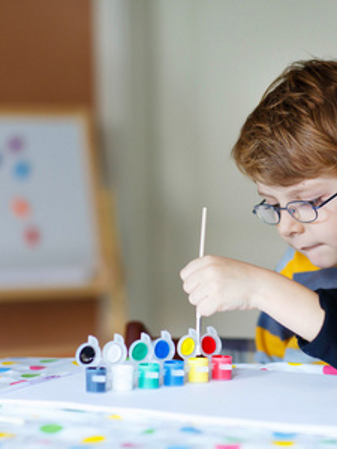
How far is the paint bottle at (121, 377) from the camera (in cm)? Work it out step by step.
Endpoints: (121, 363), (121, 392)
Physical size: about 3.4 cm
Size in pixels = 392 - 363 = 29 px
Focal length: about 810 px
Depth = focal length * physical size / size in pixels = 810 * 3.4 / 29 = 95.0 cm
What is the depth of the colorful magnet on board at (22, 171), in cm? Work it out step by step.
Endpoints: (22, 160), (22, 179)
Physical size: about 6.7 cm
Size in pixels = 179 - 160 = 19 px
Depth = focal length * physical size / size in pixels = 810 * 6.7 / 19 = 285.6 cm
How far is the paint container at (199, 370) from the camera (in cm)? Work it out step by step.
Endpoints: (198, 356), (198, 383)
Physical size: about 3.3 cm
Size in pixels = 383 - 356 = 27 px
Depth = focal length * physical size / size in pixels = 810 * 3.3 / 27 = 99.0 cm
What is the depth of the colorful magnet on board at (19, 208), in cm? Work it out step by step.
Endpoints: (20, 196), (20, 217)
Physical size: about 7.6 cm
Size in pixels = 217 - 196 = 21 px
Depth = focal length * physical size / size in pixels = 810 * 7.6 / 21 = 293.1 cm
